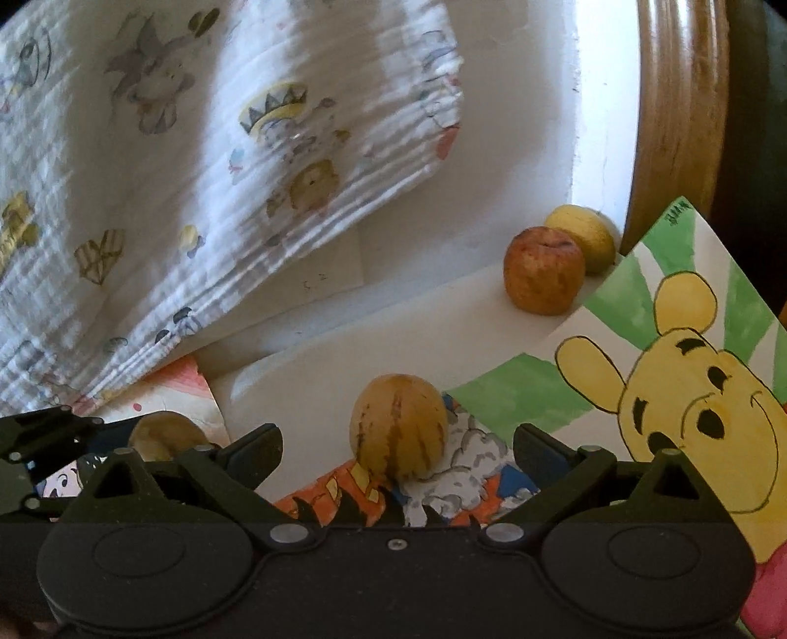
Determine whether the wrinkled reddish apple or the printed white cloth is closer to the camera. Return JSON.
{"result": "printed white cloth"}

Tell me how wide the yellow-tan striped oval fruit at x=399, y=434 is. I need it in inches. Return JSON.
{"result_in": 1.8}

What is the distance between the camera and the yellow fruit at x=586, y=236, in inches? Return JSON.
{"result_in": 10.3}

